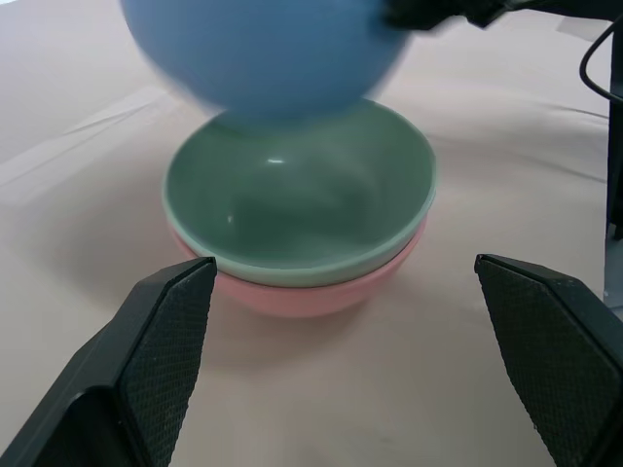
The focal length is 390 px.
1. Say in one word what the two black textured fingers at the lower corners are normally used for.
Gripping
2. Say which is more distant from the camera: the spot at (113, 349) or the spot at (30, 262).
It's the spot at (30, 262).
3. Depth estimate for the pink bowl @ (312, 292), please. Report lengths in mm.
Its depth is about 162 mm.
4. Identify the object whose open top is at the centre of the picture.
It is a green bowl.
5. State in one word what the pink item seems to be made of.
Plastic
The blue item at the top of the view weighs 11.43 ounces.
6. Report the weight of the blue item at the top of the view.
The blue item weighs 11.43 ounces.
